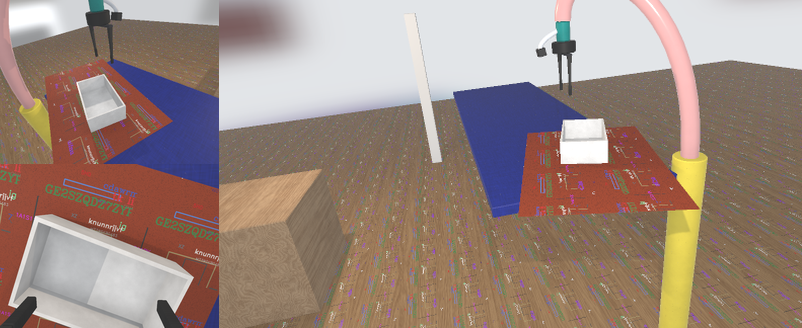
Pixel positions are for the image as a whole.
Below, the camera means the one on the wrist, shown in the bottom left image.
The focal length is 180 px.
the bin at x=94, y=278 depth (from camera): 32.5 cm
estimated depth of the spot at pixel x=103, y=309: 33.8 cm
depth at the spot at pixel x=217, y=213: 30.5 cm
the spot at pixel x=161, y=321 depth estimate: 28.0 cm
depth at the spot at pixel x=41, y=202: 30.1 cm
the spot at pixel x=128, y=235 / the bin at x=94, y=278 distance: 9.8 cm
